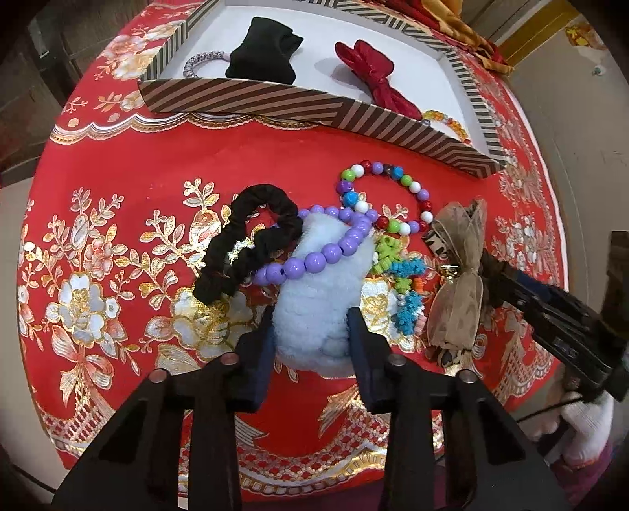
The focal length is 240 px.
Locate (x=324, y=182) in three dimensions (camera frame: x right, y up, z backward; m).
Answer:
(0.009, 0.051, -0.160)

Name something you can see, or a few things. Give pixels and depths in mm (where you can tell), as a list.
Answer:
- purple bead bracelet (314, 251)
- multicolour bead bracelet (388, 196)
- black pouch (263, 51): 120 mm
- black scrunchie (244, 247)
- red bow (374, 74): 164 mm
- striped box (314, 105): 142 mm

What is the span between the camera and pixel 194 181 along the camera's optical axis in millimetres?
139

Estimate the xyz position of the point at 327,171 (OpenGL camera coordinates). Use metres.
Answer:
(0.011, 0.060, -0.162)

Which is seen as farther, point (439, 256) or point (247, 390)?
point (439, 256)

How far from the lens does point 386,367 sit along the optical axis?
7.5cm

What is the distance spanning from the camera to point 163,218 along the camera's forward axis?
5.17 inches

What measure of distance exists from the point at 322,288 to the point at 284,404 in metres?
0.09

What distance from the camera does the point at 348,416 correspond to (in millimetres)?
140

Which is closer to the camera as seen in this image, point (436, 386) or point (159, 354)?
point (436, 386)

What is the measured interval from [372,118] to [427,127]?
0.142 ft

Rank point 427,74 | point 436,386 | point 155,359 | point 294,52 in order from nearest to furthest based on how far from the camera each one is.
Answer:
point 436,386, point 155,359, point 294,52, point 427,74

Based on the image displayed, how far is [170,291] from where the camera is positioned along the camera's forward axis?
0.416 ft

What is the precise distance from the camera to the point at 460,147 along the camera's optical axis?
16.3 centimetres

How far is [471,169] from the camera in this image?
19.3 centimetres

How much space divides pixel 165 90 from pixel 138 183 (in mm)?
68

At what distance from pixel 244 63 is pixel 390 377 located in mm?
190

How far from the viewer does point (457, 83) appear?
0.722 feet
